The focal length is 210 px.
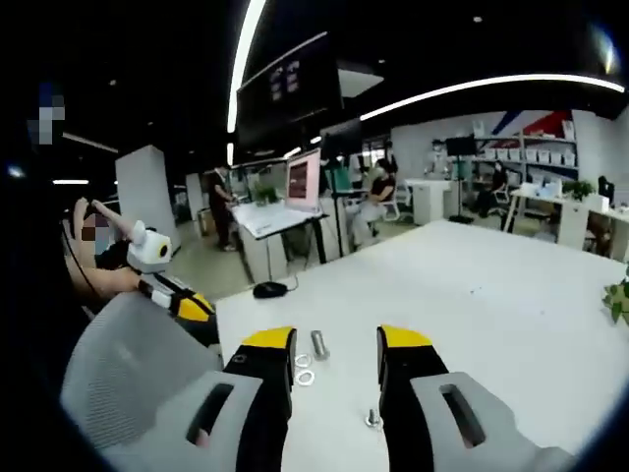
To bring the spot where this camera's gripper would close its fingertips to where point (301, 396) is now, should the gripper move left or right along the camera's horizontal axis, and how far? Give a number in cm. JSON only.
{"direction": "left", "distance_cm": 5.7}

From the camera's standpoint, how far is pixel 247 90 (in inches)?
31.20

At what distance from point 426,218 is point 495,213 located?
6.409 feet

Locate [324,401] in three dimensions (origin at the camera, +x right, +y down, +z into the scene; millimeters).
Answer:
(-6, 266, 253)

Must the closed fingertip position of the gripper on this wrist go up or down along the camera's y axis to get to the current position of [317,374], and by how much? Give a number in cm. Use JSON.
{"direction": "down", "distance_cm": 19.6}

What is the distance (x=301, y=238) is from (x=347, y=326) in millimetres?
2155

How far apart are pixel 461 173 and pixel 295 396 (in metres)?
4.304

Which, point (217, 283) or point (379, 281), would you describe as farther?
point (217, 283)

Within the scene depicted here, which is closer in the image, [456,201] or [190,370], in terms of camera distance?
[190,370]

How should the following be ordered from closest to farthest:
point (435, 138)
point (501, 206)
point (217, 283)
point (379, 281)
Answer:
1. point (379, 281)
2. point (217, 283)
3. point (501, 206)
4. point (435, 138)

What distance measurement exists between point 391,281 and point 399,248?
0.897ft

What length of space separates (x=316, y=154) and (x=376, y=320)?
0.618 m

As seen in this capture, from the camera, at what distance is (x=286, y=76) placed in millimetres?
629

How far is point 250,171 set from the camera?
5000mm

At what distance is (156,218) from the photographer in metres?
3.043

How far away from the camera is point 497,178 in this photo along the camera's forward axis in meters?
3.640

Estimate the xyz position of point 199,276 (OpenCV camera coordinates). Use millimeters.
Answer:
(-1863, 603, 2525)

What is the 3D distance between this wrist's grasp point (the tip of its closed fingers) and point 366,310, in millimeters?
386

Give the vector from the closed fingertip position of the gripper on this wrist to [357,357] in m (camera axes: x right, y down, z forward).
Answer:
(0.042, 0.176, 0.214)

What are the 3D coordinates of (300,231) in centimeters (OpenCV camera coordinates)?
(-34.5, -3.9, 250.4)

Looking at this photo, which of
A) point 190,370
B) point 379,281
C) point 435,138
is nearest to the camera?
point 190,370

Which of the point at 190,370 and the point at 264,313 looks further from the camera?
the point at 264,313

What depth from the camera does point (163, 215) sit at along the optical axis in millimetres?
3413

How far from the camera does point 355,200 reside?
9.626 ft

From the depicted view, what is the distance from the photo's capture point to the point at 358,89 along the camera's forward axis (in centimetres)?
316.3

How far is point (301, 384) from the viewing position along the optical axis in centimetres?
29.1

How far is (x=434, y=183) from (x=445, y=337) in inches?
141.77
